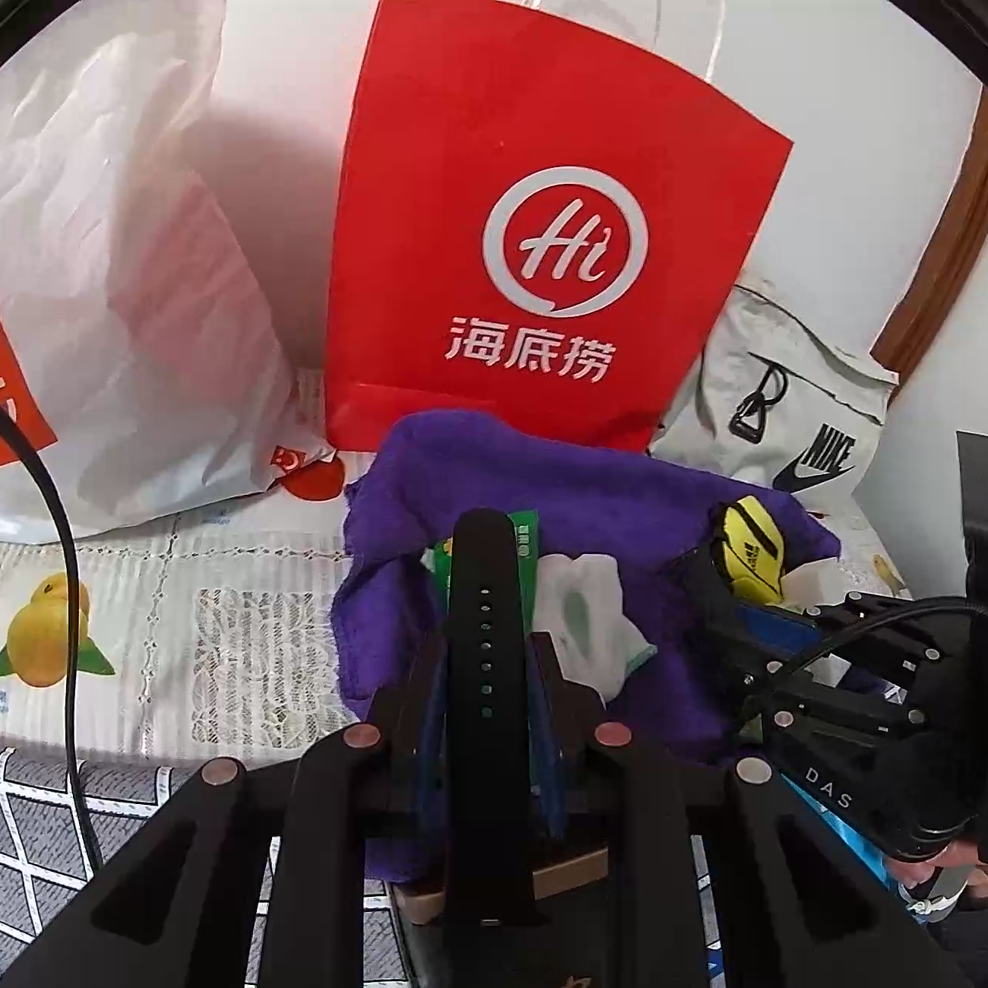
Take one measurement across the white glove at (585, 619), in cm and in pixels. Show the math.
Real span ≈ 7.2 cm
Edge pixels: (556, 555), (618, 693)
Apparent span = √((618 − 556)² + (693 − 555)²) = 151 px
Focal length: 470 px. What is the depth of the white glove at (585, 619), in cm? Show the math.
Distance = focal length × real span / apparent span = 470 × 7.2 / 151 = 22.4 cm
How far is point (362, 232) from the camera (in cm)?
18.2
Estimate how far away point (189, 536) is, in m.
0.22
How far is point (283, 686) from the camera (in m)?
0.19
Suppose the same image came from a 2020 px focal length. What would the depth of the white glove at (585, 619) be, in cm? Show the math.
Distance = focal length × real span / apparent span = 2020 × 7.2 / 151 = 96.3 cm
